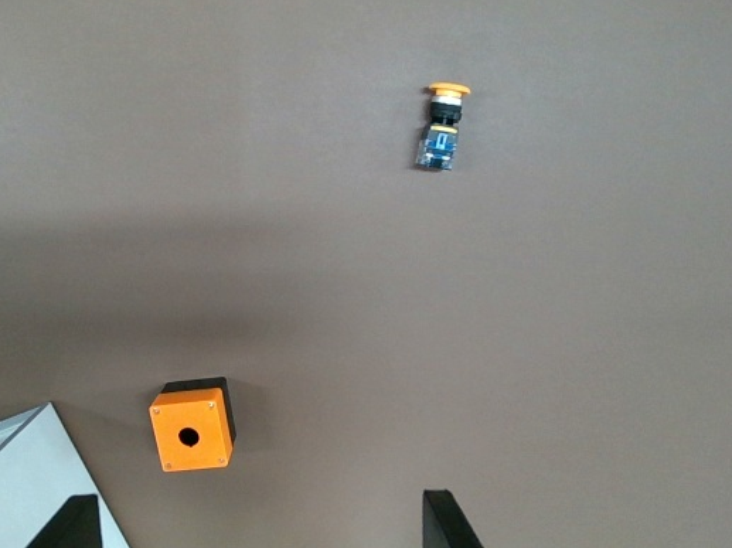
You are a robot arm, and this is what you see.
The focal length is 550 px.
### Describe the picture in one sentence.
A gripper's dark fingers are at the bottom edge of a view of a plain grey-brown surface with an orange and black box with a round hole, a push button with a yellow top, and part of a white object in the corner.

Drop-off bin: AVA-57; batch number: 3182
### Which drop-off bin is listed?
The drop-off bin is AVA-57.

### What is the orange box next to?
The white object in the corner

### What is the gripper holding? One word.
Nothing

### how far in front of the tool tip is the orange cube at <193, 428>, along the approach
396 mm

